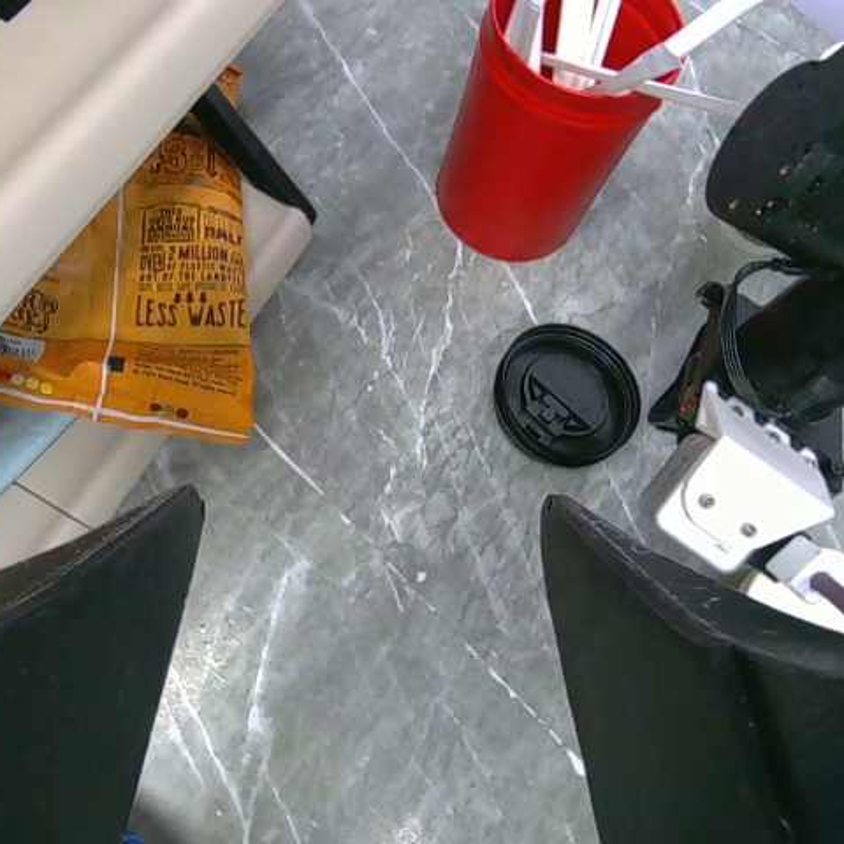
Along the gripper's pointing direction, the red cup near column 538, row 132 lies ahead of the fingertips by 276 millimetres.
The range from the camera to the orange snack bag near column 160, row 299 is 379 millimetres.
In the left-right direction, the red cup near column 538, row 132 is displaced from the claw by 80 millimetres to the right.
